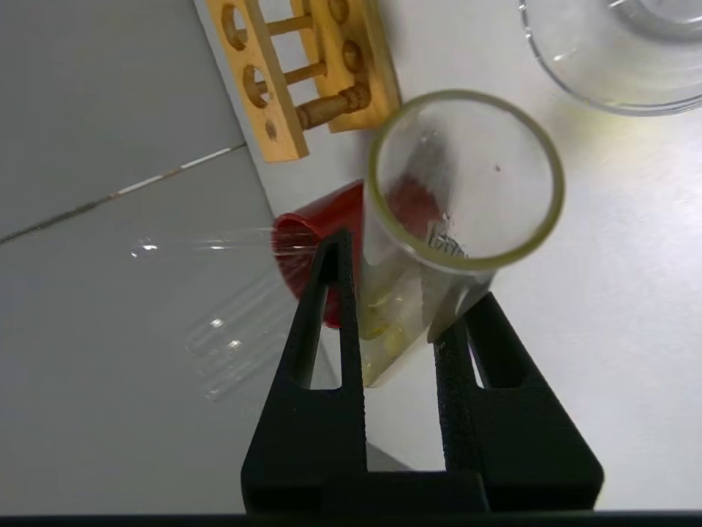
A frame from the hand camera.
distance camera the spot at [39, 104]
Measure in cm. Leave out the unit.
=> 35.7
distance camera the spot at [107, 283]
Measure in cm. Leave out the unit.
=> 40.6
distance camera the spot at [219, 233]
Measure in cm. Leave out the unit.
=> 46.6
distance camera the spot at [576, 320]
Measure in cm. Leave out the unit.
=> 28.1
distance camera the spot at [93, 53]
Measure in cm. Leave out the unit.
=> 37.4
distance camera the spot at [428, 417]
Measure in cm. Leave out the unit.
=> 46.6
